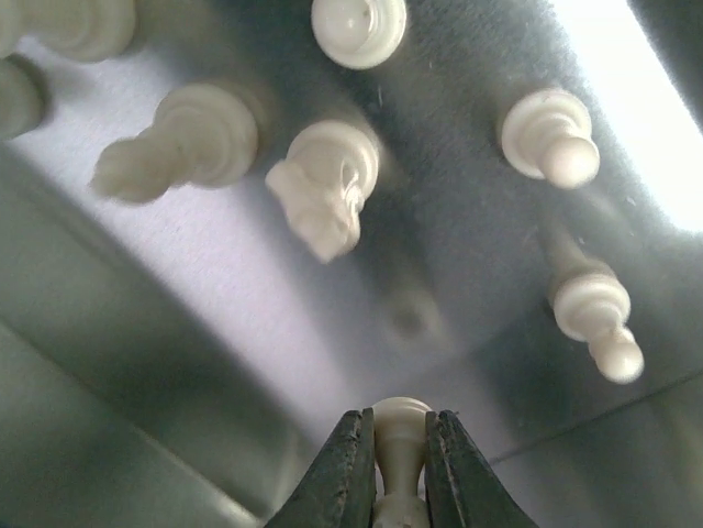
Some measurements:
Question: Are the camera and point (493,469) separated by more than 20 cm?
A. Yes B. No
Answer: B

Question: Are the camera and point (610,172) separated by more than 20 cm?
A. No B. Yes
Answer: A

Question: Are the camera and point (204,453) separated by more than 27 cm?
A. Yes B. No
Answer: B

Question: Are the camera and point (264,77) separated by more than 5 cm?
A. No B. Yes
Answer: B

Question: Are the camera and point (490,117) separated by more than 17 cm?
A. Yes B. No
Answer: B

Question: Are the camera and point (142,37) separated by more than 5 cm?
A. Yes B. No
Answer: A

